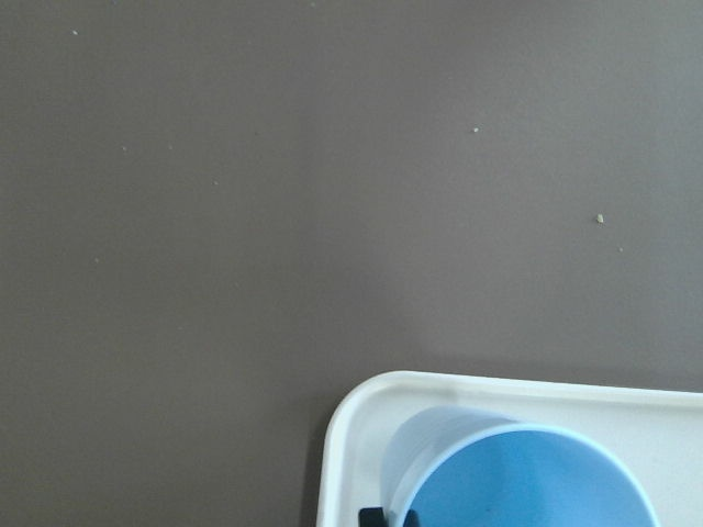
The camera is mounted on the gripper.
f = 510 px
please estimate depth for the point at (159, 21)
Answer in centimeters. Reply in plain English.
The point at (159, 21) appears at a camera distance of 24.8cm.
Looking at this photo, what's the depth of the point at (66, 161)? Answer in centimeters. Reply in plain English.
The camera sees the point at (66, 161) at a depth of 23.6cm.
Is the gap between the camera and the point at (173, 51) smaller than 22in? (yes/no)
yes
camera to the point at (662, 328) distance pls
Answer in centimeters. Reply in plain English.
The point at (662, 328) is at a depth of 25.9cm.
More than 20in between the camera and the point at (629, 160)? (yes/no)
no
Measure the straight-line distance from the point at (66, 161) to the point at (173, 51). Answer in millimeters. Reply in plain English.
The actual distance between the point at (66, 161) and the point at (173, 51) is close to 73mm.
